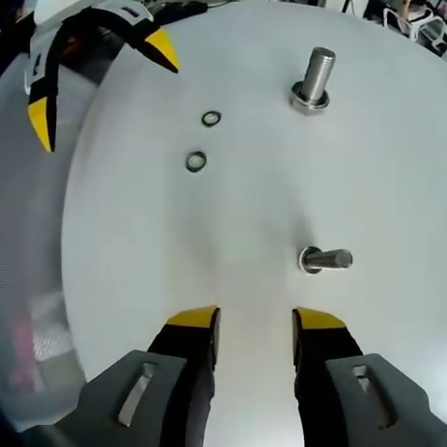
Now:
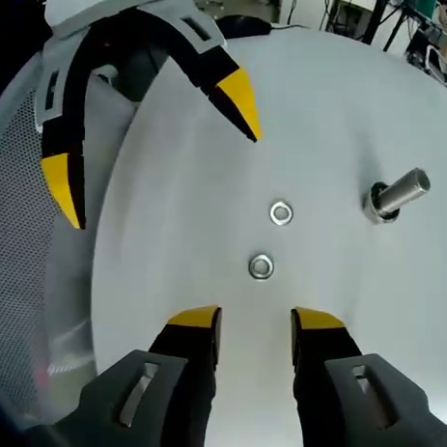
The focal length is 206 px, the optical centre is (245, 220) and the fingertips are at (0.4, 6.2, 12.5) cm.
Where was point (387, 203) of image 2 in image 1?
[311, 90]
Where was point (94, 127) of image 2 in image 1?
[64, 104]
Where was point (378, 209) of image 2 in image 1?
[307, 100]
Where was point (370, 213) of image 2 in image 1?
[299, 106]
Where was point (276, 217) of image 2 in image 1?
[208, 121]
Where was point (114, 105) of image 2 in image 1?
[80, 86]
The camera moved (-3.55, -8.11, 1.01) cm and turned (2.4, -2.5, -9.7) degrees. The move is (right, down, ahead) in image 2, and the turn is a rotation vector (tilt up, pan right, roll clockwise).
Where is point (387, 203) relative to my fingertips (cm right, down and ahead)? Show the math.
Match in image 1: (311, 90)
Lens distortion: too large to triangulate
Depth: about 13.6 cm
Right of the camera: about 11.4 cm
Down from the camera: about -1.4 cm
From the fingertips = (right, down, depth) - fingertips = (11.4, -1.4, 13.6) - (0.4, 6.2, 12.5) = (11.0, -7.6, 1.1) cm
Is that point where the fingertips would close? no
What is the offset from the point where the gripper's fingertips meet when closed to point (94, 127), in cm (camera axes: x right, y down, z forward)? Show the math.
Match in image 1: (64, 104)
Lens distortion: too large to triangulate
Depth: about 16.1 cm
Right of the camera: about -16.4 cm
Down from the camera: about -10.0 cm
From the fingertips = (right, down, depth) - fingertips = (-16.4, -10.0, 16.1) - (0.4, 6.2, 12.5) = (-16.8, -16.2, 3.6) cm
Is that point where the fingertips would close? no
